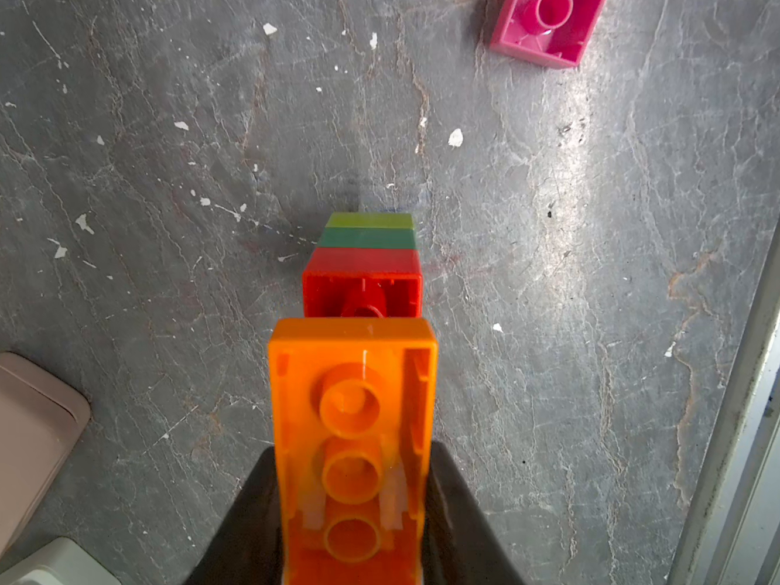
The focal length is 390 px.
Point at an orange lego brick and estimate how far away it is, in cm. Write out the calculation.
Location: (352, 371)
Endpoints: (276, 459), (428, 459)
Size in pixels = 428 - 276 = 152 px
Physical size ≈ 3.0 cm
Distance = focal length · physical size / size in pixels = 390 · 3.0 / 152 = 7.7 cm
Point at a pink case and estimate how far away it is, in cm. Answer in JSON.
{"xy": [16, 417], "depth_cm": 22.6}
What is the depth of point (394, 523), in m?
0.083
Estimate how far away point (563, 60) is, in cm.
15.0
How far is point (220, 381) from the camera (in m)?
0.240
